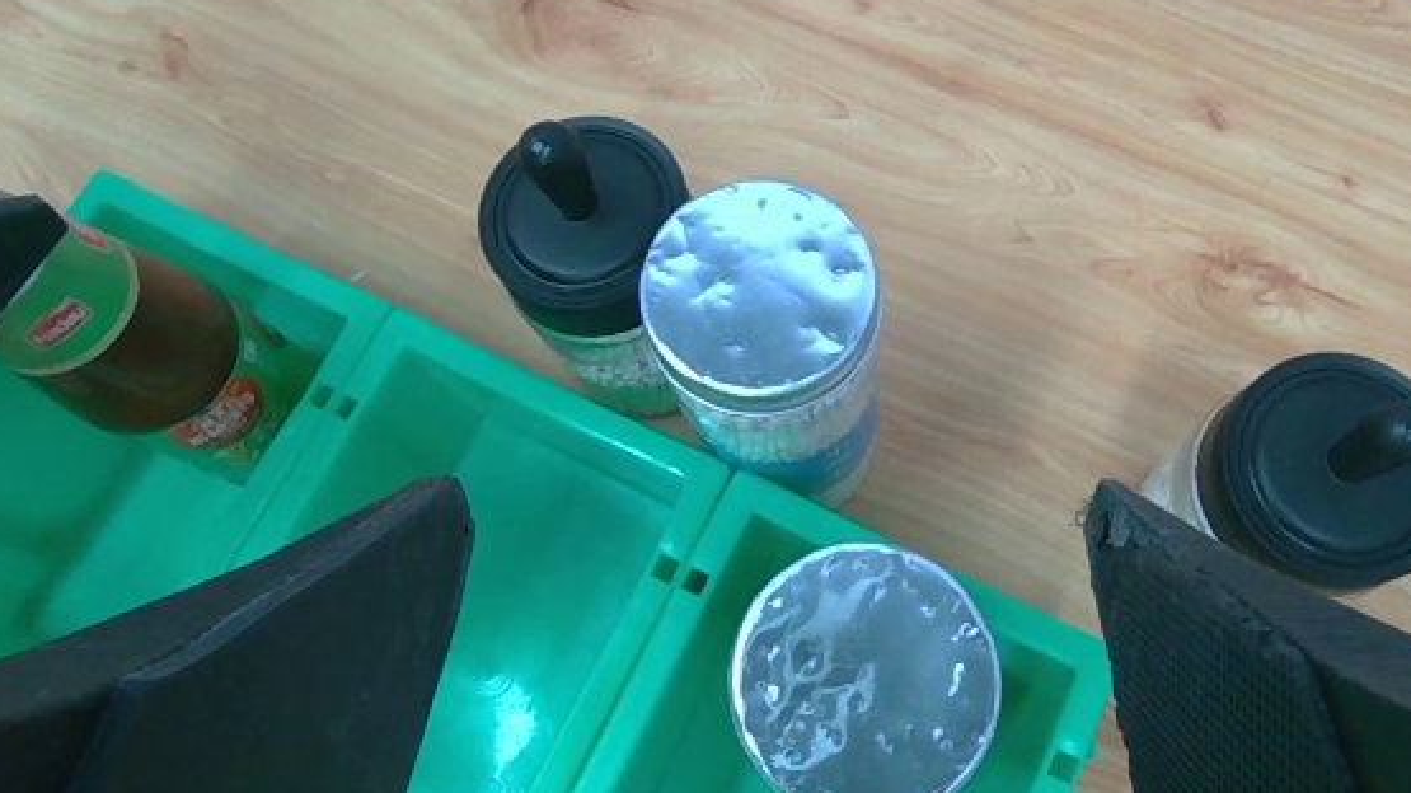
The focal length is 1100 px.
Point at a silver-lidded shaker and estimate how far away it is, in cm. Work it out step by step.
Pixel: (761, 268)
Endpoints: (654, 343), (875, 343)
Apparent span = 875 - 654 = 221 px
Physical span ≈ 5.2 cm
Distance from the camera = focal length × physical span / apparent span = 1100 × 5.2 / 221 = 25.9 cm
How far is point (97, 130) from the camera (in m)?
0.464
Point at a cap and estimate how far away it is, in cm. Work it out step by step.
Pixel: (868, 654)
Endpoints: (732, 706), (998, 661)
Apparent span = √((998 - 732)² + (706 - 661)²) = 270 px
Physical span ≈ 5.6 cm
Distance from the camera = focal length × physical span / apparent span = 1100 × 5.6 / 270 = 22.8 cm
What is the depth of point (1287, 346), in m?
0.402
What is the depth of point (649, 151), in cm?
32.0
